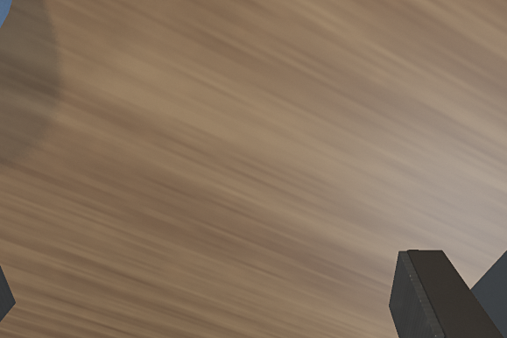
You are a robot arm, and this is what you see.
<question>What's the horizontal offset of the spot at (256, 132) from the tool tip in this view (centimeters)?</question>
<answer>About 0.9 centimetres to the right, I think.</answer>
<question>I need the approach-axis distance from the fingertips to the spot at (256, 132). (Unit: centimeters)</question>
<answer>Roughly 8.9 centimetres.</answer>
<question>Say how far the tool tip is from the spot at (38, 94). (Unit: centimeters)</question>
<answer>The spot at (38, 94) is 12.1 centimetres away.</answer>
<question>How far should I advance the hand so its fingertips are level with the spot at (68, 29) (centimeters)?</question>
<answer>Approximately 8.9 centimetres.</answer>
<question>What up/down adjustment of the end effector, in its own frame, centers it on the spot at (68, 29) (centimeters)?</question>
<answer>Jog 4.8 centimetres up.</answer>
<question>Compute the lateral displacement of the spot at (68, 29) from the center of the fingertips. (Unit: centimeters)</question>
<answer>Close to 6.1 centimetres to the left.</answer>
